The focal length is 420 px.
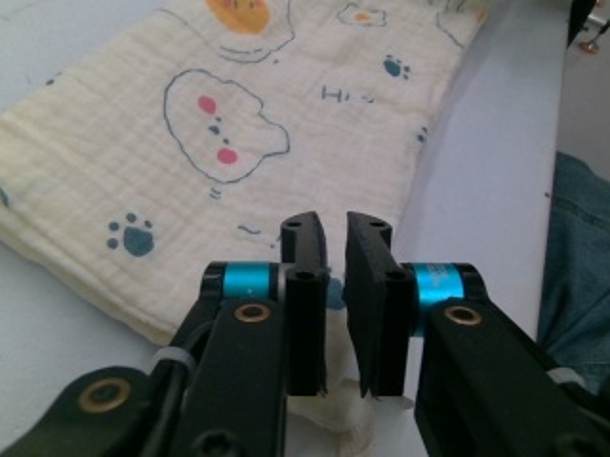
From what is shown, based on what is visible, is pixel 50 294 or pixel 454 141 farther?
pixel 454 141

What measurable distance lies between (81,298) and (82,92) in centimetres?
7.6

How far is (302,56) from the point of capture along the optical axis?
21.2cm

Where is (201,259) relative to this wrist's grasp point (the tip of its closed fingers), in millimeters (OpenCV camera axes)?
(-42, 3, 27)

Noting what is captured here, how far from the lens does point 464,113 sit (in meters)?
0.222

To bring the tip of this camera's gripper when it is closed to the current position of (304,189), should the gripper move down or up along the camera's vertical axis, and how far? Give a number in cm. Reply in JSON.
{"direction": "up", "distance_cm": 2.3}

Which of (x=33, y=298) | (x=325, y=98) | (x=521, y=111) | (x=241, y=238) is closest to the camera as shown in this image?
(x=33, y=298)

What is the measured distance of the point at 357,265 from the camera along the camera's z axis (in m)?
0.094

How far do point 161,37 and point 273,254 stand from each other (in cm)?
10.8

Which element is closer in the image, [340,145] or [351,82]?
[340,145]

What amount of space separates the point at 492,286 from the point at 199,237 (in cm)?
11.4

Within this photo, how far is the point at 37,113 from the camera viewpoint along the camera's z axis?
0.138 metres

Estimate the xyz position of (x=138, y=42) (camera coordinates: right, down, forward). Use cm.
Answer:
(-6.9, -7.7, 16.9)

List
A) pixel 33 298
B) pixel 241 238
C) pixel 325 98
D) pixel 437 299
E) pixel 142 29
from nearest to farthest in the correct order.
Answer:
1. pixel 437 299
2. pixel 33 298
3. pixel 241 238
4. pixel 142 29
5. pixel 325 98

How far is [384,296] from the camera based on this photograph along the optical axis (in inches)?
3.04

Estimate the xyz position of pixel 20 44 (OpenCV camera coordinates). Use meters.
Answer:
(-0.130, -0.084, 0.183)

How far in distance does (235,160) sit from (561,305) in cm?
26.0

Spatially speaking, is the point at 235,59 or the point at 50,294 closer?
the point at 50,294

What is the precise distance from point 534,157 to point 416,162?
7.0 centimetres

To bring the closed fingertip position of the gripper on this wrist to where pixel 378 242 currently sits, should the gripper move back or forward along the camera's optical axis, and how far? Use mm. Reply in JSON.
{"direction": "back", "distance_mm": 21}

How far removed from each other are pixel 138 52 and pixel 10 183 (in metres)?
0.076

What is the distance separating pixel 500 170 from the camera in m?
0.203

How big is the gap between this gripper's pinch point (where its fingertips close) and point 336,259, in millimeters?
33

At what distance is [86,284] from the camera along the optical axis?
12.3 cm

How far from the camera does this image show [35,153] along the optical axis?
13.1 cm

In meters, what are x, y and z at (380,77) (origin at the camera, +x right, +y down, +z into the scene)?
(0.040, -0.080, 0.220)

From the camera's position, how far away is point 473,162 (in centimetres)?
20.2
